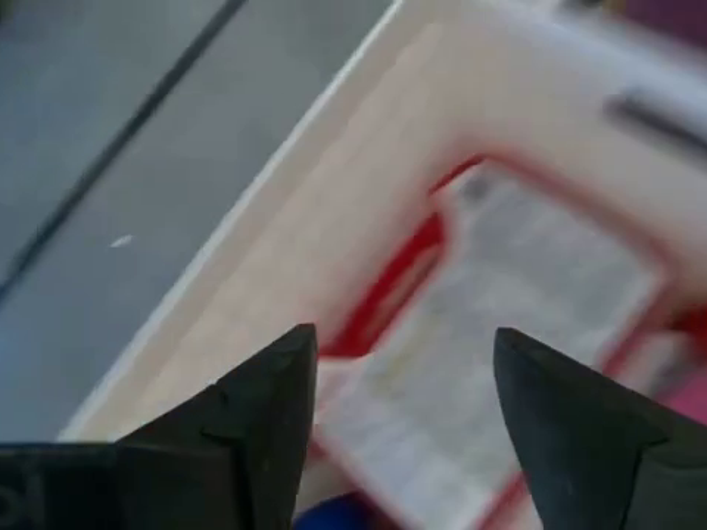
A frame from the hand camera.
Identify the one closer to the camera: point x=176, y=217 or point x=366, y=218. point x=366, y=218
does point x=143, y=274 sit closer to the lens than point x=567, y=301 does
Write 1 for yes and 0 for no. 0
How much distance lies between point x=523, y=193 and point x=405, y=209, point to point (centimeters)? about 8.2cm
What's the z-distance of point x=405, y=209 from the camera (centimeters)? about 34.6cm
